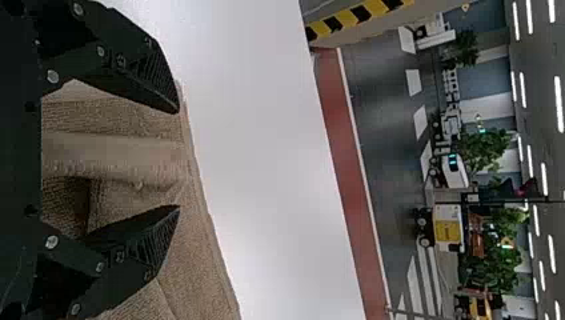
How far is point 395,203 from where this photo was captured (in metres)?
4.05

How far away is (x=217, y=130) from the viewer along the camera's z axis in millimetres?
278

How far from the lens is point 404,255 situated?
4152 mm

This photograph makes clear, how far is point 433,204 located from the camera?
19.840 feet

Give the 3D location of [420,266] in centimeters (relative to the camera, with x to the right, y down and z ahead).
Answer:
(234.4, 182.6, 487.7)

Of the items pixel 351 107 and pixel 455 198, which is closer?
pixel 351 107

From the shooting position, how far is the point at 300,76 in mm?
415

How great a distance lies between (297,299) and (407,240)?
4.59 meters

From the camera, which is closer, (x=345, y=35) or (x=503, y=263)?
(x=345, y=35)

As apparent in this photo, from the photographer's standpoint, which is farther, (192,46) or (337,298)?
(337,298)

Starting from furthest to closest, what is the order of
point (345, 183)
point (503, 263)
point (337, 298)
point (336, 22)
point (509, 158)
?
point (509, 158)
point (503, 263)
point (345, 183)
point (336, 22)
point (337, 298)

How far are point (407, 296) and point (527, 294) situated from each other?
1116.7 cm

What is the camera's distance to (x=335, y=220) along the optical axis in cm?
45.6

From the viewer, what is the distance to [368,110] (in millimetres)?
3519

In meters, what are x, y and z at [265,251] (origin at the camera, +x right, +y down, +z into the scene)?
(-0.019, 0.102, 0.319)

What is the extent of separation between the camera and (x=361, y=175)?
305.0 centimetres

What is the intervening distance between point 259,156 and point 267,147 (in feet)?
0.06

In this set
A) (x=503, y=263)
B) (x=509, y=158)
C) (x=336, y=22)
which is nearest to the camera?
(x=336, y=22)

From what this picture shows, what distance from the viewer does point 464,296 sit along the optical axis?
721.9 centimetres

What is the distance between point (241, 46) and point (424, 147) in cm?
734.8

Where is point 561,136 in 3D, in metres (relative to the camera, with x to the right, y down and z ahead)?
(6.405, -0.508, 6.566)

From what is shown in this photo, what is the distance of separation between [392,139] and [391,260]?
1.77 m

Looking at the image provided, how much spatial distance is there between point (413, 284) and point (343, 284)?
471.2 cm
